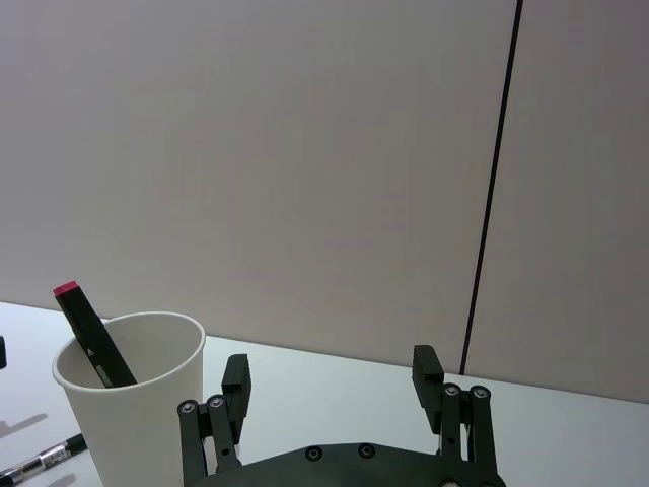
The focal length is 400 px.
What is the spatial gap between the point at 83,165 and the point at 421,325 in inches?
16.06

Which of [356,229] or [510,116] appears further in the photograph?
[356,229]

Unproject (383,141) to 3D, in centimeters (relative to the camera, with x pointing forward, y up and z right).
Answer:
(35.1, 9.0, 5.5)

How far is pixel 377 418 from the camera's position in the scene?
362 mm

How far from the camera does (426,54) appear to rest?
0.317 meters

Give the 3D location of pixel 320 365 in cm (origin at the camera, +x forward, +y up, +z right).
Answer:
(42.7, -13.0, -0.1)

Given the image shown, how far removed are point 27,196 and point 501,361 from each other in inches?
22.47

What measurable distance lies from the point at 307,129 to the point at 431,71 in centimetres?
11.6

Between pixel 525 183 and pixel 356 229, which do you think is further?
pixel 356 229

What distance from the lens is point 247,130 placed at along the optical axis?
38.1 centimetres

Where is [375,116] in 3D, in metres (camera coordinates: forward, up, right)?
(0.345, 0.111, 0.047)

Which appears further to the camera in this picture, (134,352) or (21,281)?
(21,281)

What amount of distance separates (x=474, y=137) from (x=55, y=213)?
47.6cm

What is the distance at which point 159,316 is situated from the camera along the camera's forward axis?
0.295 m

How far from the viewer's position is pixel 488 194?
1.123 feet

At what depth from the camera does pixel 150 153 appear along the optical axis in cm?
41.8

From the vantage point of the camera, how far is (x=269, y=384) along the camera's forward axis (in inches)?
15.91

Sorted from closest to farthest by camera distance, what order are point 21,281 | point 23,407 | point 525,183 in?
point 525,183 < point 23,407 < point 21,281

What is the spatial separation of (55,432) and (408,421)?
12.28 inches

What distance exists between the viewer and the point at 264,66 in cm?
35.5

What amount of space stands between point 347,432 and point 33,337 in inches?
15.29

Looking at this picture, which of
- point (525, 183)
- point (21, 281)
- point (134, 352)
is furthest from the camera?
point (21, 281)

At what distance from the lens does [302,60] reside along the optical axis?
1.130 feet
